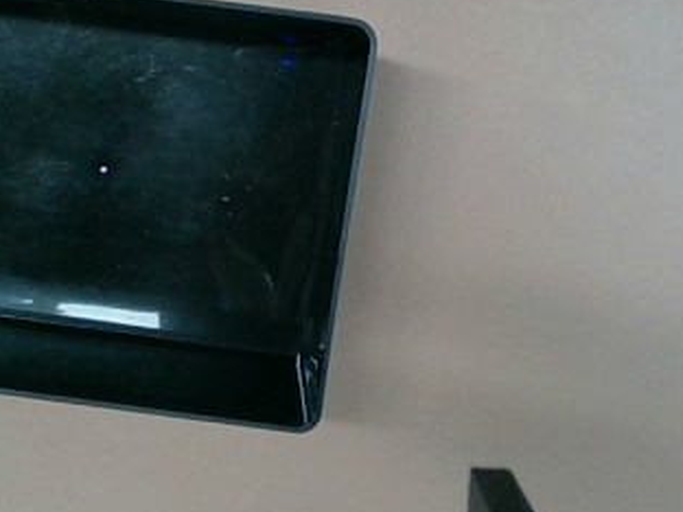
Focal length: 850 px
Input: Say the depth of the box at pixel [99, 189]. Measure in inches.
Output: 22.3 inches
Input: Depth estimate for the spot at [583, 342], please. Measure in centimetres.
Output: 61.0 centimetres
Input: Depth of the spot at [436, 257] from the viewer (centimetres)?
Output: 59.0 centimetres
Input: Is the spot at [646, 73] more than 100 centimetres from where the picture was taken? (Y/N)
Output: N
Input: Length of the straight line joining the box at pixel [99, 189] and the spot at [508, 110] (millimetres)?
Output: 282 millimetres
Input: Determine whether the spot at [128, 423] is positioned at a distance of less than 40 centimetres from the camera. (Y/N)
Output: N
